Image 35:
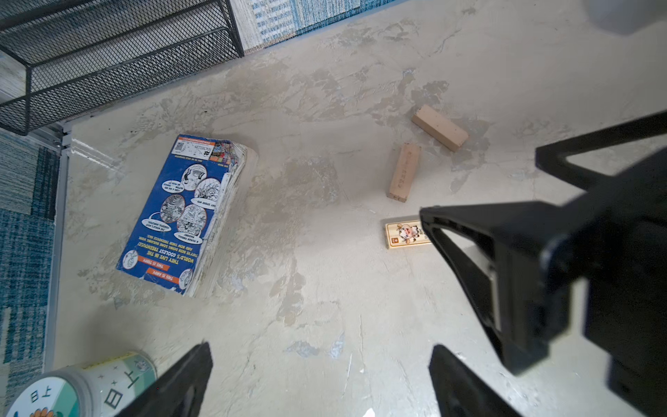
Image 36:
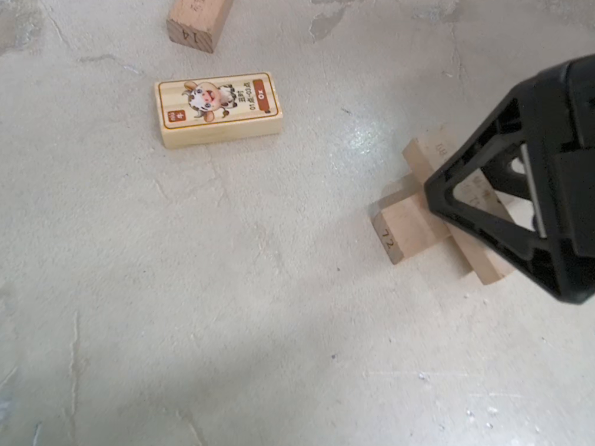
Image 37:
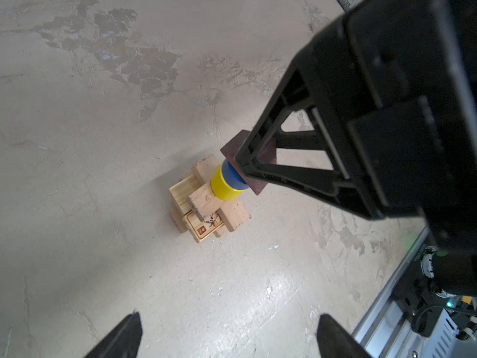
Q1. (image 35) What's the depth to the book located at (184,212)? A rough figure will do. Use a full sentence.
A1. From the look of it, the book located at (184,212) is 31 cm from the camera.

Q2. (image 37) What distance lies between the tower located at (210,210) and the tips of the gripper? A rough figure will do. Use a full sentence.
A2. Measured at the fingertips, my distance to the tower located at (210,210) is 10 cm.

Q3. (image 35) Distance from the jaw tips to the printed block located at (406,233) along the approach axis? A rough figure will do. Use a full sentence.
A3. Ignoring sideways offset, the printed block located at (406,233) is ahead of the fingertips along the gripper's axis by 18 cm.

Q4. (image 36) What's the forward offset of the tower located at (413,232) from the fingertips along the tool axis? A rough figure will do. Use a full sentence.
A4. The approach depth from the fingertips to the tower located at (413,232) is about 11 cm.

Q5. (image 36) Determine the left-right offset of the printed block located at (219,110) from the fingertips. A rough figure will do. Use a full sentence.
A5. The sideways correction needed to align the end effector with the printed block located at (219,110) is 5 cm to the left.

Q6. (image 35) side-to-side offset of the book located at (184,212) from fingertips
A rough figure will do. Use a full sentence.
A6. The left/right displacement of the book located at (184,212) relative to the tool tip is 18 cm to the left.

